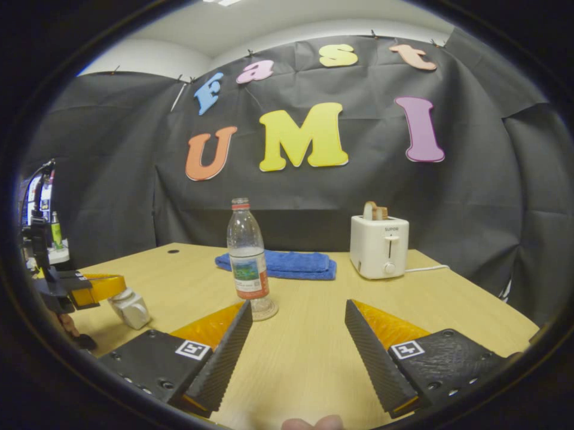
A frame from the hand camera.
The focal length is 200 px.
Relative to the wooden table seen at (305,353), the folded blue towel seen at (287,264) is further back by 310 millimeters.
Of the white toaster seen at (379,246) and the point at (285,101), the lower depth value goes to the white toaster seen at (379,246).
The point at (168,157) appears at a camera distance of 1007 millimeters.
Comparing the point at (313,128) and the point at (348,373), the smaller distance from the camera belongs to the point at (348,373).
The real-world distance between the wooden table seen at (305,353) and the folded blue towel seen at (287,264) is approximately 315 millimeters.
